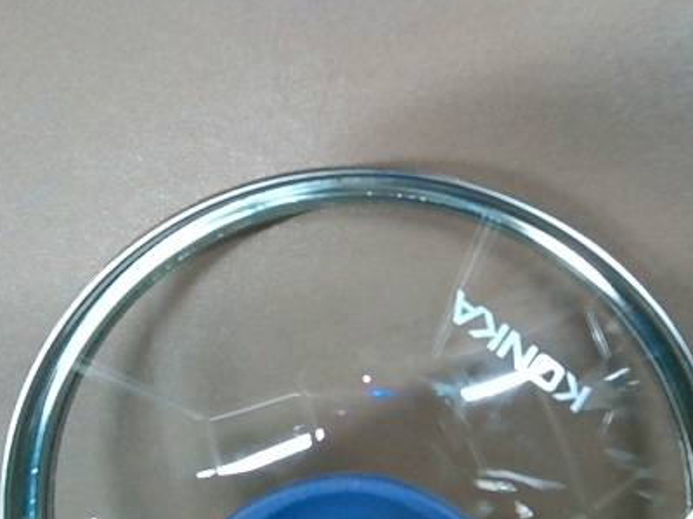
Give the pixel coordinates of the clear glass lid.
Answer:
[368, 402]

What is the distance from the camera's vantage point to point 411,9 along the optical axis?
0.164 m

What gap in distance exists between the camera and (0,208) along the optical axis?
0.611 ft

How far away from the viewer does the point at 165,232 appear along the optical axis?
17.5cm

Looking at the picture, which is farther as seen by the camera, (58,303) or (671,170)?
(58,303)

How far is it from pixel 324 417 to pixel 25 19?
124 mm

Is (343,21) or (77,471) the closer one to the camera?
(343,21)

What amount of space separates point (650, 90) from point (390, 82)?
0.062 meters

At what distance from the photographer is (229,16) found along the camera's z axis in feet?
0.560

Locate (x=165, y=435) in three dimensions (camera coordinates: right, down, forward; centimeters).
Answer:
(-4.9, 4.8, 18.3)

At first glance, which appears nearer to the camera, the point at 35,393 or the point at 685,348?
the point at 685,348

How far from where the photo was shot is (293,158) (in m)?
0.173

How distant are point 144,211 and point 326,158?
0.163 feet

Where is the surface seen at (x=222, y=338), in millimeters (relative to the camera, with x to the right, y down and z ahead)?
(-32, 21, 178)

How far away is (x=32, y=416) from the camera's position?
177 millimetres

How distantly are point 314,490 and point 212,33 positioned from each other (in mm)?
112

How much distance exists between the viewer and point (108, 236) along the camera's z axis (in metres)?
0.183

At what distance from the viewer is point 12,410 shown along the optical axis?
0.636 ft
